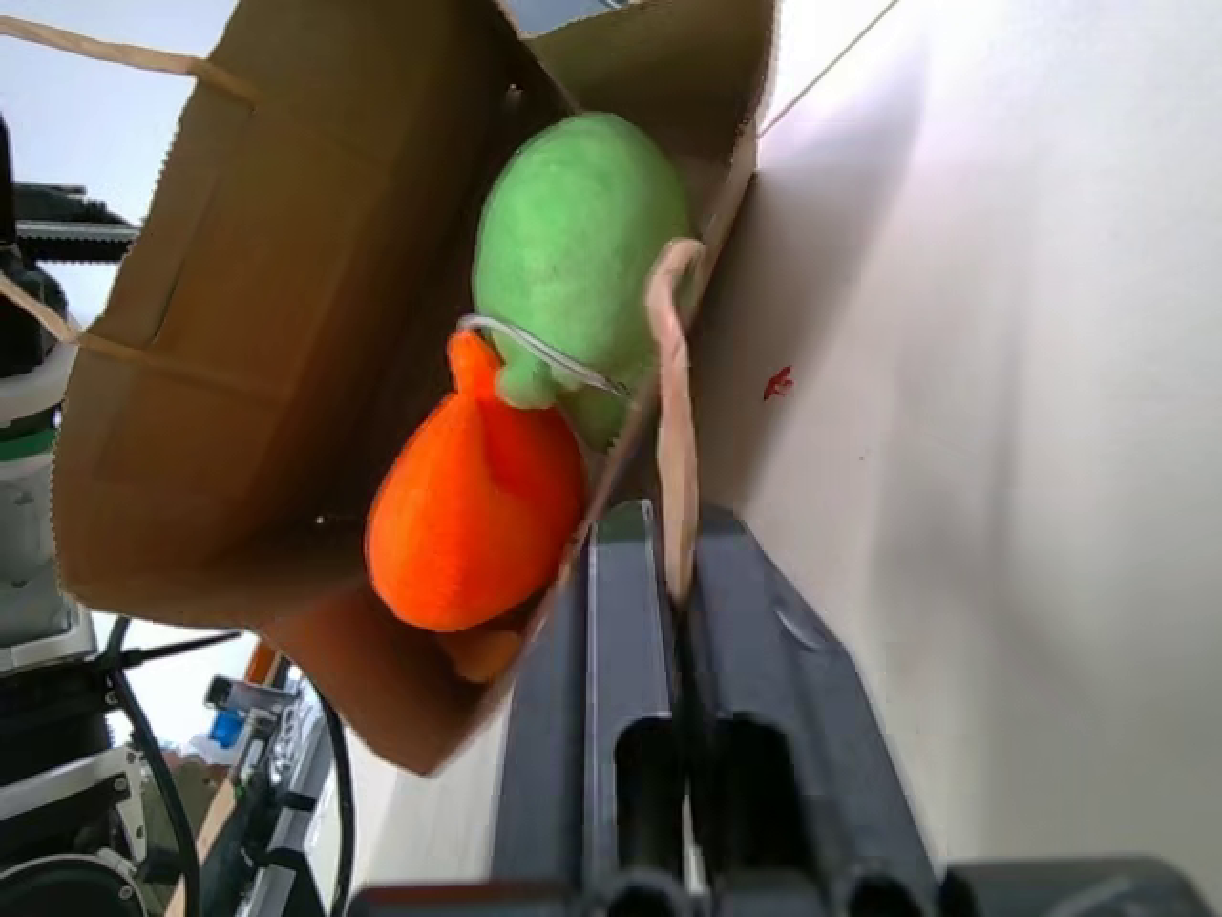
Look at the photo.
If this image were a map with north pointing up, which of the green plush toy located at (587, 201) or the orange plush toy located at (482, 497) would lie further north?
the green plush toy
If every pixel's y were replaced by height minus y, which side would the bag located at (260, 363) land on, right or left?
left
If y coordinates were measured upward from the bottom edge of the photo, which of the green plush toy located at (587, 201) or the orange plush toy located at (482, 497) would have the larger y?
the green plush toy
